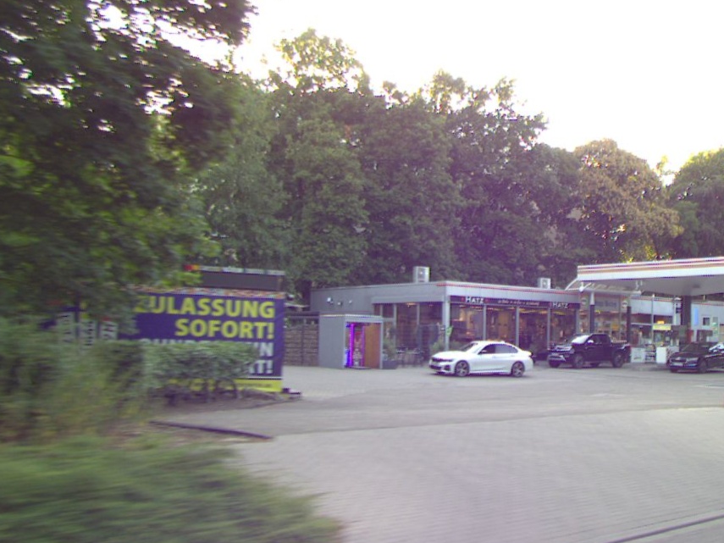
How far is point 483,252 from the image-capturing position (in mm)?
74383

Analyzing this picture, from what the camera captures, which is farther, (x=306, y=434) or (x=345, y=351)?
(x=345, y=351)

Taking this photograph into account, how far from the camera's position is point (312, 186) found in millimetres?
56888

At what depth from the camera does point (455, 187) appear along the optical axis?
59.7m

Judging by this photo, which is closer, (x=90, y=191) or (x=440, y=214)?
(x=90, y=191)

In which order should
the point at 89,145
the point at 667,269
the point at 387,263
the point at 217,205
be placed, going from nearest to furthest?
the point at 89,145, the point at 667,269, the point at 217,205, the point at 387,263

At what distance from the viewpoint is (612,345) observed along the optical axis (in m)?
43.8

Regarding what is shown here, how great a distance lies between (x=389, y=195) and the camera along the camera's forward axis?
57.3m

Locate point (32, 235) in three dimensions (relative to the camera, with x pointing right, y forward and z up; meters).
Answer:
(-5.81, 15.79, 0.59)

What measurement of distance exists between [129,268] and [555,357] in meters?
29.6

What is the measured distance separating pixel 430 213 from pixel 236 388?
127 ft

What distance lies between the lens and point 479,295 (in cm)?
4348

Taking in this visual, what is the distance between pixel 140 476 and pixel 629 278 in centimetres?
4039

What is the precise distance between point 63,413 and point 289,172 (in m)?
56.8

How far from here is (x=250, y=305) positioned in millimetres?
22908

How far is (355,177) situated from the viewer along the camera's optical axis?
54.6 metres

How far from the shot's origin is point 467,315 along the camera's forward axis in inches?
2547

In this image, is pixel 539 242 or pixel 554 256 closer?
pixel 539 242

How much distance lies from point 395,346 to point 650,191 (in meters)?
45.9

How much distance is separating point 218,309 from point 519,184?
194ft

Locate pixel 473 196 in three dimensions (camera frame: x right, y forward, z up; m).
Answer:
(9.84, 72.80, 6.15)

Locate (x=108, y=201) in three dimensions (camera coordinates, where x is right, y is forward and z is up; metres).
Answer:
(-4.87, 17.19, 1.29)

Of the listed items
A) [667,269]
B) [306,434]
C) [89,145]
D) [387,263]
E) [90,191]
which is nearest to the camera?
[306,434]
